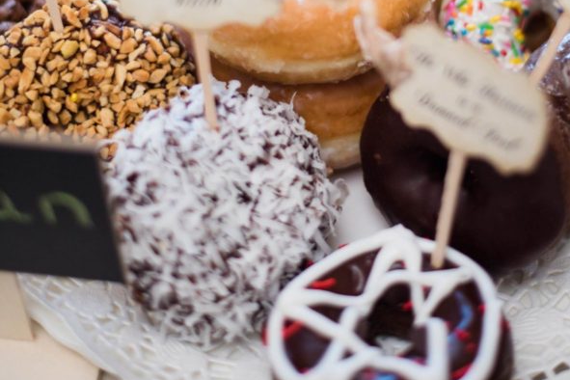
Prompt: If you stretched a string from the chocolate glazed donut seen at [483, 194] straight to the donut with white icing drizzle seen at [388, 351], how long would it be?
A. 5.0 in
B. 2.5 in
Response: B

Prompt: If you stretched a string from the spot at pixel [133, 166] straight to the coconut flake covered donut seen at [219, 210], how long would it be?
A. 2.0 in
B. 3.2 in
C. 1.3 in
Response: C

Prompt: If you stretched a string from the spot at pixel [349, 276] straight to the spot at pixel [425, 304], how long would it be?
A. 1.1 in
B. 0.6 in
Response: A

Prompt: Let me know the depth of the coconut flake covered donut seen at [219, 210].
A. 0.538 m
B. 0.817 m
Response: A

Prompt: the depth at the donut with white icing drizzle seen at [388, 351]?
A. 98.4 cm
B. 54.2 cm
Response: B

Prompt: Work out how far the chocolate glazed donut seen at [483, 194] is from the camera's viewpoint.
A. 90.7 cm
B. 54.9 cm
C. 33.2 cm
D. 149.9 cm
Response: B

